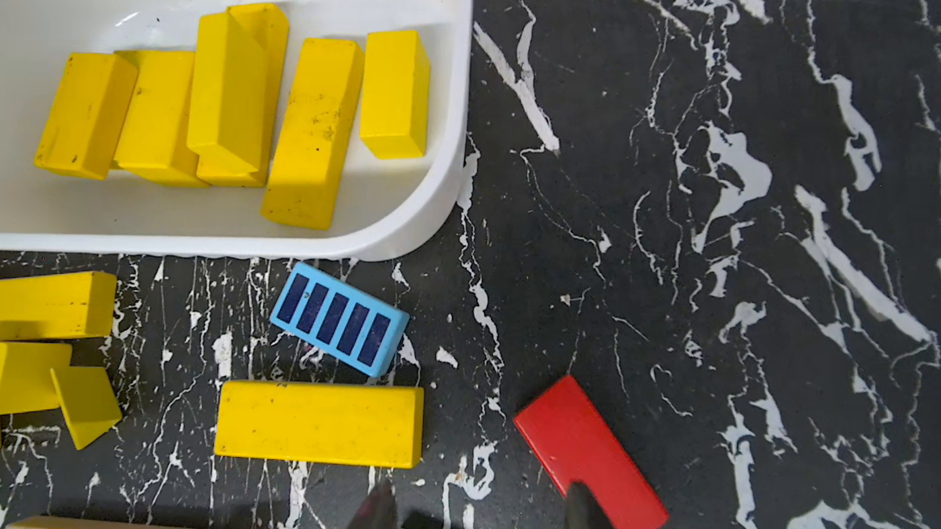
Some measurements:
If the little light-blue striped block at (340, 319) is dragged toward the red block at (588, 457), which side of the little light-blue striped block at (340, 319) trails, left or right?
Left.

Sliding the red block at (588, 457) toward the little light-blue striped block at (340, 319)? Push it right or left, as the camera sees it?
Left.

